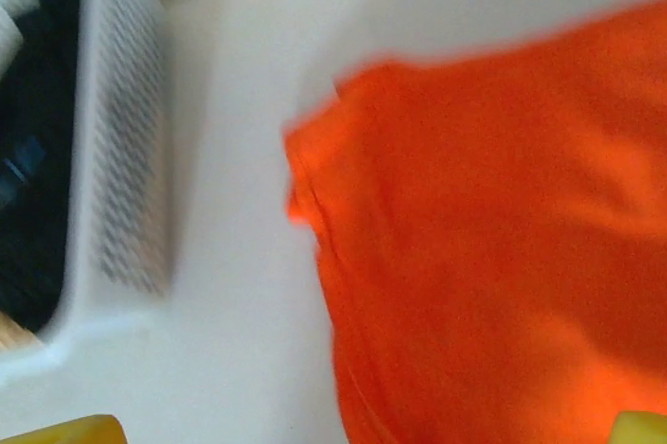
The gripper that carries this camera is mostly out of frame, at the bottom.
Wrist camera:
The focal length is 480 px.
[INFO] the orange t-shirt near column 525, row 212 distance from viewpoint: 273 mm
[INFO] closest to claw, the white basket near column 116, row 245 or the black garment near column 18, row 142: The white basket
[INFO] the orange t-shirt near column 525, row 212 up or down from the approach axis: Down
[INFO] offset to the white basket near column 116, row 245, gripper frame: Left: 146 mm, down: 43 mm, forward: 189 mm
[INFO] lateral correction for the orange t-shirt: Right
